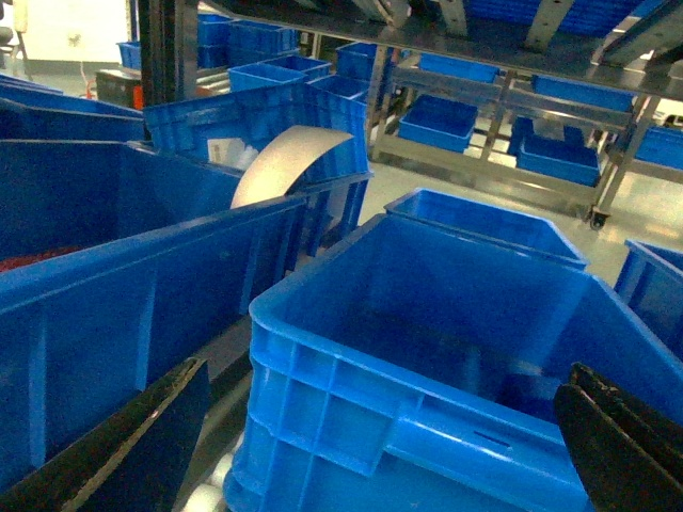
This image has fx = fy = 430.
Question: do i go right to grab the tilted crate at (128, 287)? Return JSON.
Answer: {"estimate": false}

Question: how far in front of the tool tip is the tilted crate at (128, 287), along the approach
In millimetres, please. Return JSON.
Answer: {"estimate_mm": 213}

